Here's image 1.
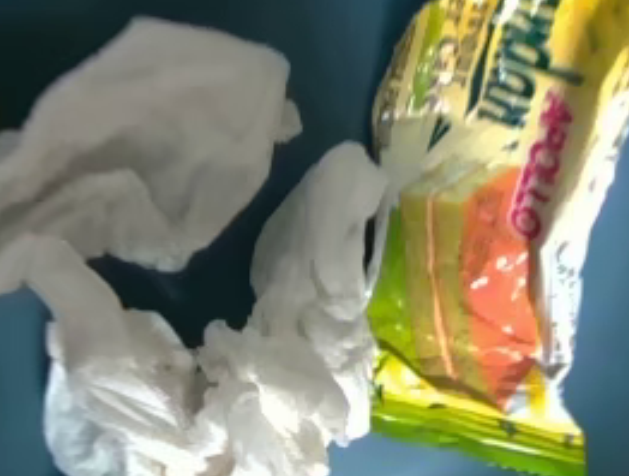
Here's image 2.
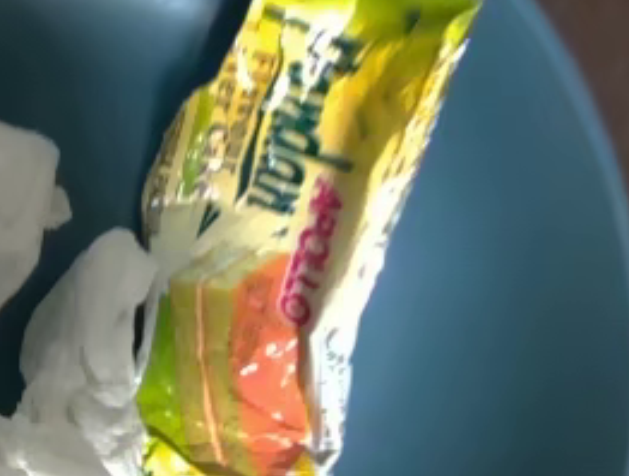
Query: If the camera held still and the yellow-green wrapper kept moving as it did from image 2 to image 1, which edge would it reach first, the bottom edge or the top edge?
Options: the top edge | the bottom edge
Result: the top edge
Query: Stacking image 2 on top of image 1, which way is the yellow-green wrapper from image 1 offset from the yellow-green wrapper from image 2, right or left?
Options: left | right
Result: right
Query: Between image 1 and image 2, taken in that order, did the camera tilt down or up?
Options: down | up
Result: up
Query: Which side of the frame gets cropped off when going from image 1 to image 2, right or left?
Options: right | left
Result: left
